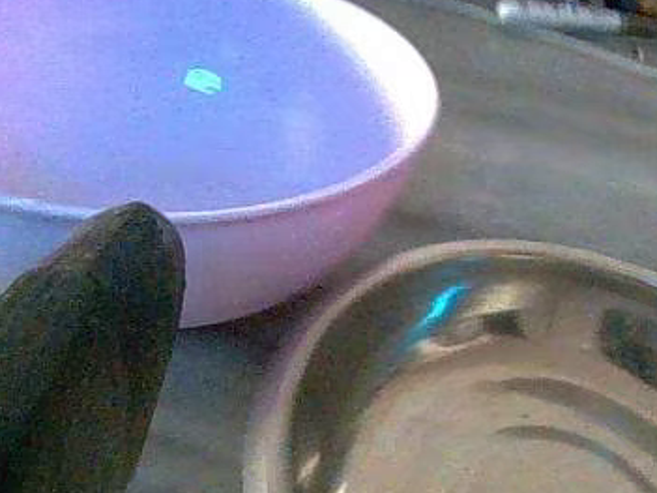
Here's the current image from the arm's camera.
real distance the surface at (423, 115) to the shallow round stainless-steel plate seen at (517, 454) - 8.5 centimeters.
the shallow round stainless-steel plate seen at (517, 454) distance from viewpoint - 17.7 centimeters.
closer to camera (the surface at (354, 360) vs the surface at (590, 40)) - The surface at (354, 360).
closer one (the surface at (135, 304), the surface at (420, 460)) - The surface at (135, 304).
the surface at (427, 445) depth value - 17.7 centimeters.
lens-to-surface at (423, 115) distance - 19.1 centimeters.
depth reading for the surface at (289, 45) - 24.1 centimeters.
